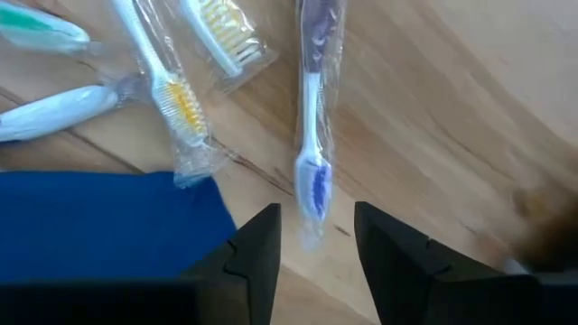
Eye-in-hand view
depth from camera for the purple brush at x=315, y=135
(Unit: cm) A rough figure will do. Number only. 12
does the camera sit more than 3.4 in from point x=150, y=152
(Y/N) Y
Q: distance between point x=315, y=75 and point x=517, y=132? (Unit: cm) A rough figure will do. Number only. 9
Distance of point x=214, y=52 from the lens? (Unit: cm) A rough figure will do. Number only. 11
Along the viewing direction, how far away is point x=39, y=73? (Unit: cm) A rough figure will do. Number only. 12
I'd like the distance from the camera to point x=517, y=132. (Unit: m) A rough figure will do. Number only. 0.13
